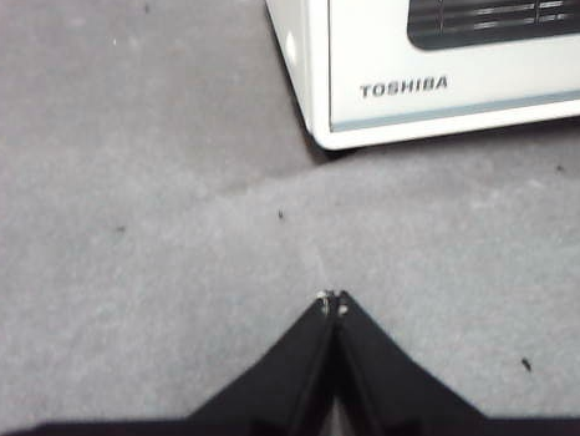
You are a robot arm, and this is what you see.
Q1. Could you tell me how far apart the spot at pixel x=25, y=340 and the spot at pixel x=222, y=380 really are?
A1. 0.079 m.

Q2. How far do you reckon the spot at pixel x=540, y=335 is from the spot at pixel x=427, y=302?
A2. 0.044 m.

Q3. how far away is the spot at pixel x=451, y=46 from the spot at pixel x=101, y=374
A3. 0.190 m.

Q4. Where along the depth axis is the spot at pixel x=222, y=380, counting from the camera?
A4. 0.209 m.

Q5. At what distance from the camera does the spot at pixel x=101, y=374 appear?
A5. 0.214 m.

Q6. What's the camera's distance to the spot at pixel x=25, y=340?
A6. 0.227 m.

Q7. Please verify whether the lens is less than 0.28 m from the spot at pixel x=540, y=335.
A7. Yep.

